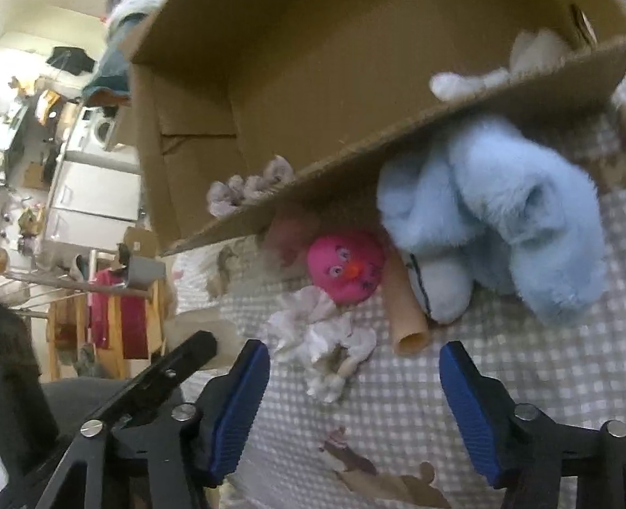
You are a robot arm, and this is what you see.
nearer to lens (the pink toy located at (350, 266) / the blue plush located at (509, 212)): blue plush
the tan tube located at (406, 315) distance from lens (inches): 5.7
measured depth of the point at (246, 447) (inches): 9.0
the pink toy located at (350, 266) ↔ the white scrunchie located at (325, 342) distance (inches): 1.6
distance the blue plush located at (509, 212) to the point at (94, 232) (inches): 105.7
measured depth of the white scrunchie located at (325, 342) (inches): 6.4
front-most of the point at (146, 174), the point at (277, 218): point at (277, 218)
